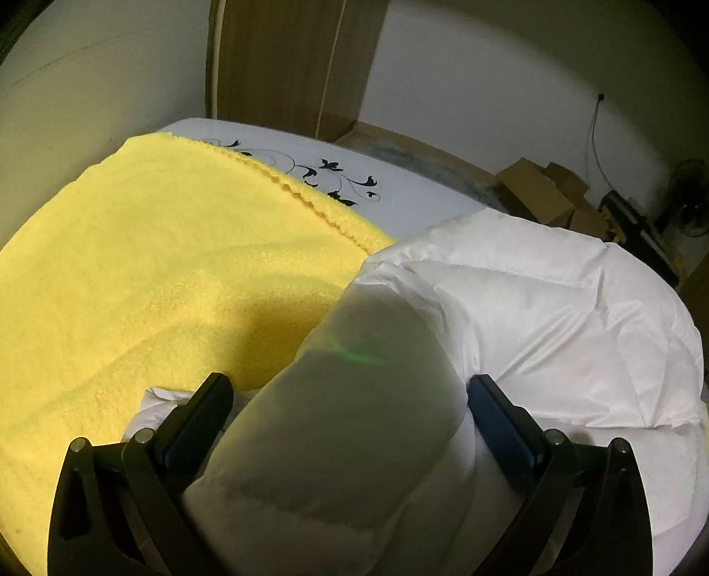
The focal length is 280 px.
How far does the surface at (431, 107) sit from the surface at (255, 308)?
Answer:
Just about 1.492m.
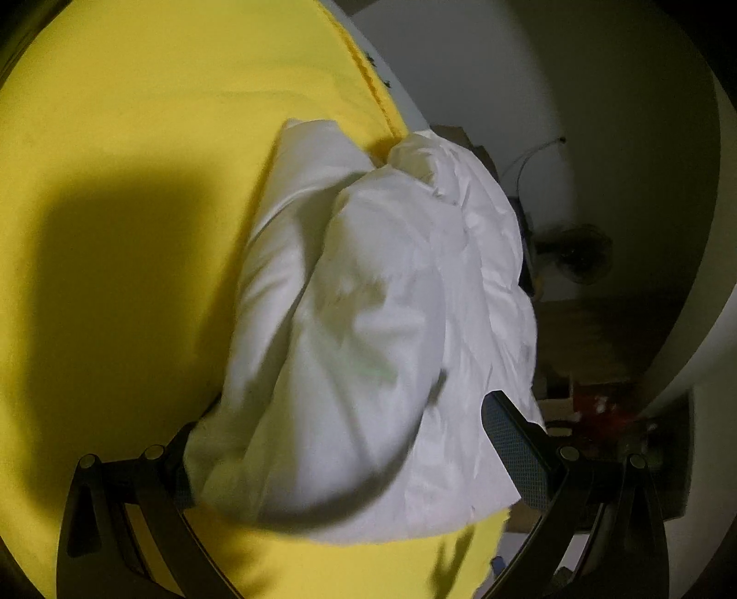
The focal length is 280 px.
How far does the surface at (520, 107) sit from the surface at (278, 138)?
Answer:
Just about 1.659m.
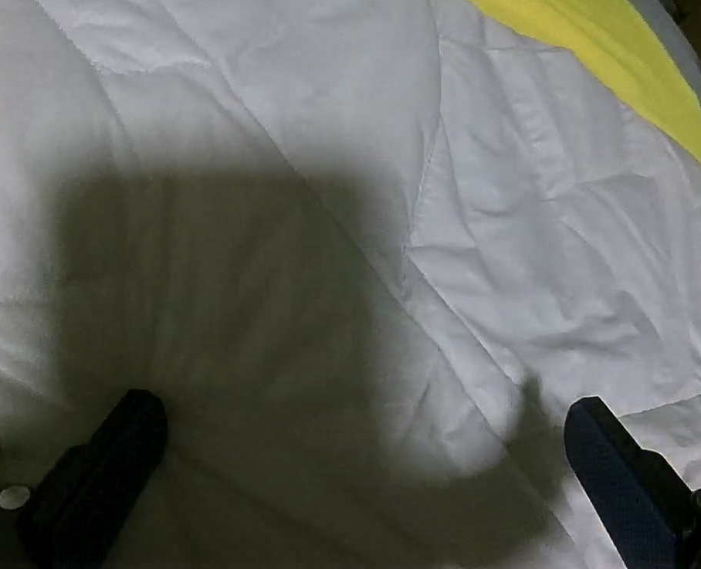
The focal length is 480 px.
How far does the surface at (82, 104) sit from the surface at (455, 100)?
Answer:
Just about 0.120m.
